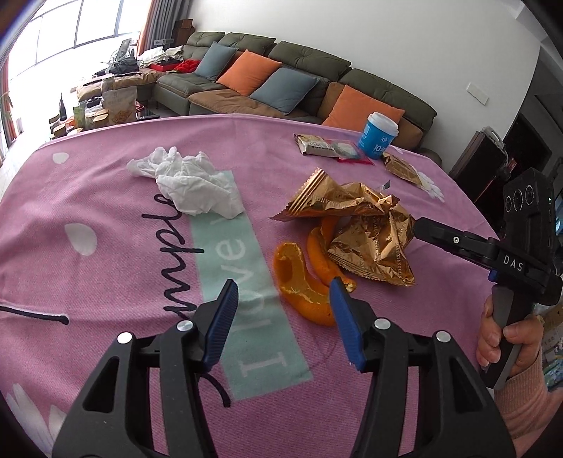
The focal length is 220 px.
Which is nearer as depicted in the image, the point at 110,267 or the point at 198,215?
the point at 110,267

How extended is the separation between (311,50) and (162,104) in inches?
54.56

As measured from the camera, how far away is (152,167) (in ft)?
0.551

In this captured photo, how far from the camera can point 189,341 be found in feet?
0.222

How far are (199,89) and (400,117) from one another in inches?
55.25

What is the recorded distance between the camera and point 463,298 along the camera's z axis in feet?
0.603

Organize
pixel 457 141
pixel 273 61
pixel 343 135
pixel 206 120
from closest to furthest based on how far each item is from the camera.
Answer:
pixel 206 120 → pixel 343 135 → pixel 457 141 → pixel 273 61

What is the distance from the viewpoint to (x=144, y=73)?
4.621 ft

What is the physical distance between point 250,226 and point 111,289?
0.115 m

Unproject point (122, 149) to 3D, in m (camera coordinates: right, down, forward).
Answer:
(-0.180, -0.085, 0.180)

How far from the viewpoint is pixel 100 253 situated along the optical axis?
4.34 inches

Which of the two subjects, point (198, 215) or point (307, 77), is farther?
point (307, 77)

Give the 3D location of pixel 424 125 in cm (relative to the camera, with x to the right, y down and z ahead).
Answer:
(90.7, -64.8, 106.1)

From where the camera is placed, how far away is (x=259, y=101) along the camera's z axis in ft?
4.331

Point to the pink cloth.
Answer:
[434, 405]

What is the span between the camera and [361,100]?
1.074 metres

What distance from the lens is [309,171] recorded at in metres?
0.244

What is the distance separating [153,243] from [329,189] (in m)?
0.131
